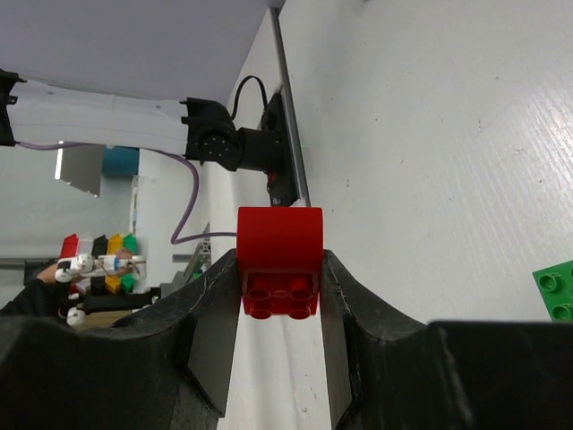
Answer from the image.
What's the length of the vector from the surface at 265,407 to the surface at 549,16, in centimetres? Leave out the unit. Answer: 58.2
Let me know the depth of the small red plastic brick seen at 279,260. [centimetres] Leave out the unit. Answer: 12.8
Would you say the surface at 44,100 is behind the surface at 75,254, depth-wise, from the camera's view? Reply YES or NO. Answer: NO.
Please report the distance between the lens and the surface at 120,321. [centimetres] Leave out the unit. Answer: 7.7
